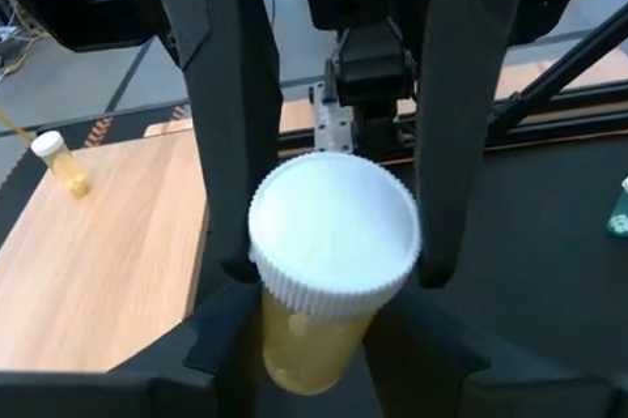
Operator: Tell me the gap between the fingertips and the white-capped yellow bottle at (x=330, y=288). Roughly is fine. Tell me briefly.
Robot: The distance separating the white-capped yellow bottle at (x=330, y=288) from the fingertips is 5 cm.
